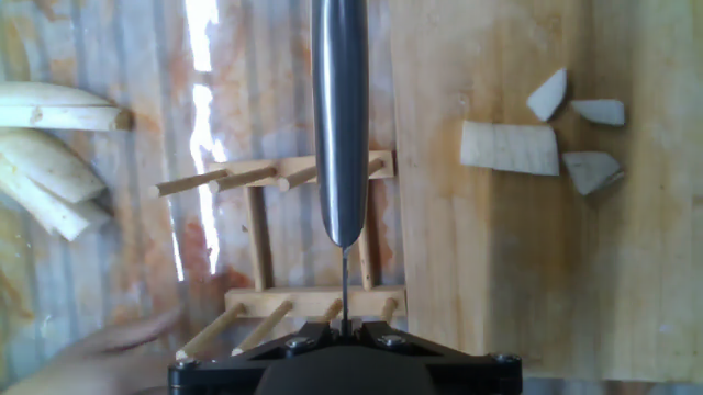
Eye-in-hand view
Question: On screen, relative to the wooden cutting board near (555,274), is the white radish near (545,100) up or down?
A. up
B. down
Answer: A

Question: Is the thin cut slice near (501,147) narrow enough for gripper fingers that max out at 3 in?
A. Yes
B. No
Answer: A

Question: From what you can see on screen, is the wooden cutting board near (555,274) up or down from the thin cut slice?
A. down
B. up
Answer: A

